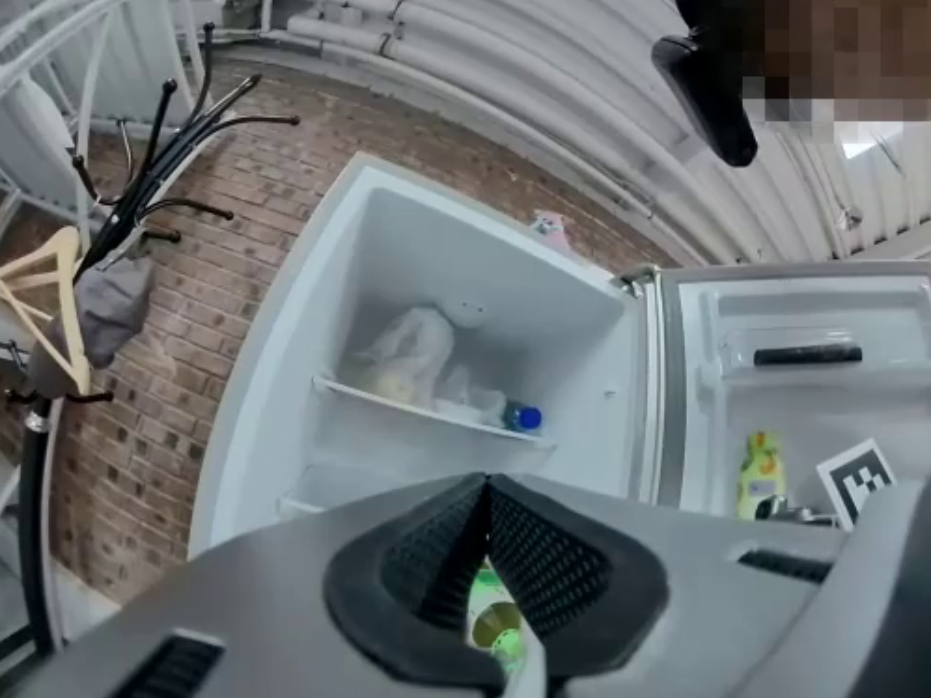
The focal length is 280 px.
I'm wondering whether the plastic bag located at (407, 357) is less wide than 2 inches. (Y/N)
N
Along the viewing direction, how far away is the plastic bag located at (407, 357) (inches)? Tell me briefly.
20.4 inches from the camera.
Find the distance between the white fridge located at (648, 387) and the camera. [inches] Tell me briefly.
Roughly 14.0 inches.
